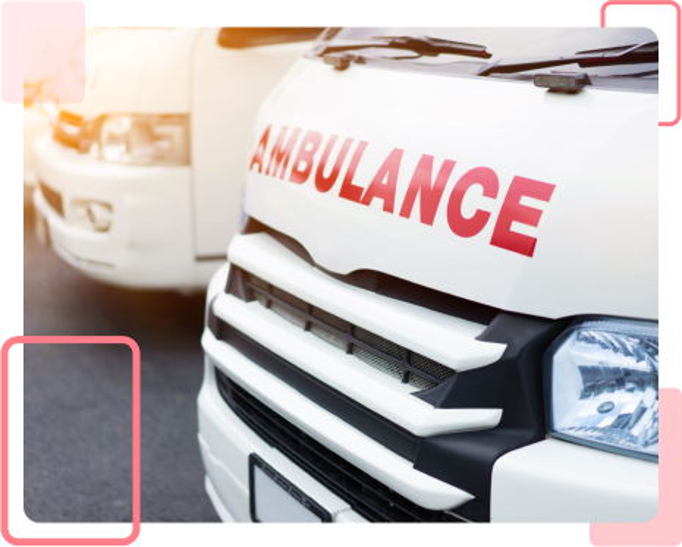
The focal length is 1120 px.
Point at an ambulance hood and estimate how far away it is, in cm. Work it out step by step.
Location: (465, 185)
Endpoints: (254, 144), (656, 223)
Apparent span = √((656 - 254)² + (223 - 144)²) = 410 px
Real span ≈ 94.5 cm
Depth = focal length × real span / apparent span = 1120 × 94.5 / 410 = 258.1 cm
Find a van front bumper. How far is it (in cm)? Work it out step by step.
Location: (511, 492)
Endpoints: (203, 426), (656, 500)
Apparent span = √((656 - 203)² + (500 - 426)²) = 459 px
Real span ≈ 99.2 cm
Depth = focal length × real span / apparent span = 1120 × 99.2 / 459 = 242.1 cm
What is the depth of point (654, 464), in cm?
234.5
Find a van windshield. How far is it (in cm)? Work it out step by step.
Location: (515, 44)
Endpoints: (327, 35), (656, 62)
Apparent span = √((656 - 327)² + (62 - 35)²) = 330 px
Real span ≈ 83.3 cm
Depth = focal length × real span / apparent span = 1120 × 83.3 / 330 = 282.7 cm
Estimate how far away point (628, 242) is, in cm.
231.7
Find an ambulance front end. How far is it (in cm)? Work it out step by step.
Location: (445, 283)
Endpoints: (348, 521), (555, 28)
Apparent span = √((555 - 348)² + (521 - 28)²) = 535 px
Real span ≈ 125.4 cm
Depth = focal length × real span / apparent span = 1120 × 125.4 / 535 = 262.5 cm
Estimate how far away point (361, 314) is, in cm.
270.9
